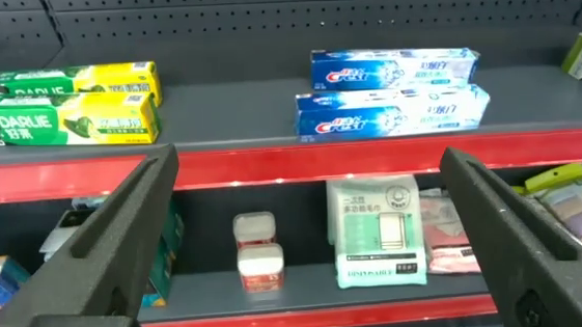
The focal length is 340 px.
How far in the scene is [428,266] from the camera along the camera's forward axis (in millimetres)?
664

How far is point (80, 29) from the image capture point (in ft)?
1.713

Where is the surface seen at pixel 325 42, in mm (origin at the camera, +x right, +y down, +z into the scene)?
(53, -187, 530)

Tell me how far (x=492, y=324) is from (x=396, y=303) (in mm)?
549

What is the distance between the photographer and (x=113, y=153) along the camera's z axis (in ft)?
1.122

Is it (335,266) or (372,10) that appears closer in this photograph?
(372,10)

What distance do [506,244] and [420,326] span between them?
100.0 centimetres

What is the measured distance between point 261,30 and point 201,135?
266 mm

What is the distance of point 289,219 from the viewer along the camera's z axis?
29.47 inches

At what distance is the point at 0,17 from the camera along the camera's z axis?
50.9cm

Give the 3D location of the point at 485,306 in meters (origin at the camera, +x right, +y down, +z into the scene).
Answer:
(0.377, 0.279, 0.655)

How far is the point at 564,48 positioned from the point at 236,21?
506mm

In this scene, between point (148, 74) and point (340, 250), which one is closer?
point (148, 74)

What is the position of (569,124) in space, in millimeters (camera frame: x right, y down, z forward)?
(305, -43, 375)

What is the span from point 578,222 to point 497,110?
52.5 cm

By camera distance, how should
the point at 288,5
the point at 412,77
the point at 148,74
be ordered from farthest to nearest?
the point at 288,5
the point at 412,77
the point at 148,74

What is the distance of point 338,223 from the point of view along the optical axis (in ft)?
2.112

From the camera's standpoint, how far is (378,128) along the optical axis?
1.170 ft

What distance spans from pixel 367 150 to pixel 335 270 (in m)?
0.383

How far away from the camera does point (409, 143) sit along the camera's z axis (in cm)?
36.2

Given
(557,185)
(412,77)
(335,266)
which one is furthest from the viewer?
(557,185)

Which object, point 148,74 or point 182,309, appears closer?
point 148,74

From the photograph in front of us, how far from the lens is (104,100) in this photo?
336 millimetres
